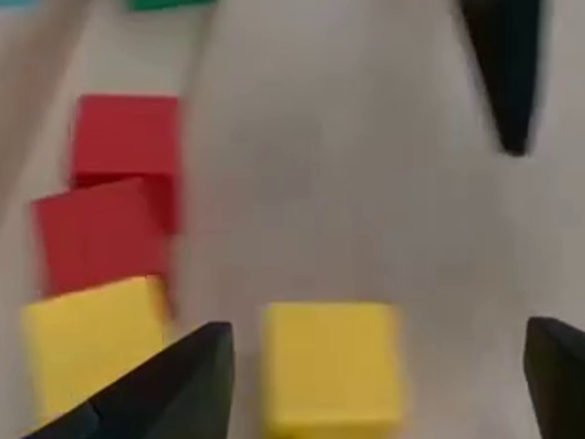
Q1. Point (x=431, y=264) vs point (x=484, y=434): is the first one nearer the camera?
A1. no

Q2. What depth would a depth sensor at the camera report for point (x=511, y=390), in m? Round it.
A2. 0.17 m

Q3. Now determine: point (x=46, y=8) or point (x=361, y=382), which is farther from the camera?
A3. point (x=46, y=8)

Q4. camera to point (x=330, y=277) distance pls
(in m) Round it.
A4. 0.19 m

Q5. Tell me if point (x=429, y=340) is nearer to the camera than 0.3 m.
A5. yes

